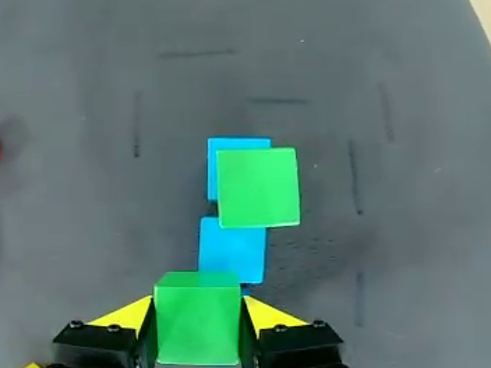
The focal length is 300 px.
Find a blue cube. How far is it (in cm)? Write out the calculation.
Pixel: (235, 251)
Opposite edges: (199, 248), (265, 253)
Size in the image = sqrt((265 - 199)^2 + (253 - 248)^2) = 66 px
Actual size: about 3.0 cm
Depth = focal length * actual size / size in the image = 300 * 3.0 / 66 = 13.6 cm
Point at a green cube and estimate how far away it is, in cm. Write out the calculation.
Pixel: (257, 179)
Opposite edges: (218, 189), (298, 186)
Size in the image = sqrt((298 - 218)^2 + (189 - 186)^2) = 80 px
Actual size: about 2.9 cm
Depth = focal length * actual size / size in the image = 300 * 2.9 / 80 = 10.9 cm
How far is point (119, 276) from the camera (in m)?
0.162
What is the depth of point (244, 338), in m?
0.086
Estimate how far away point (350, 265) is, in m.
0.156
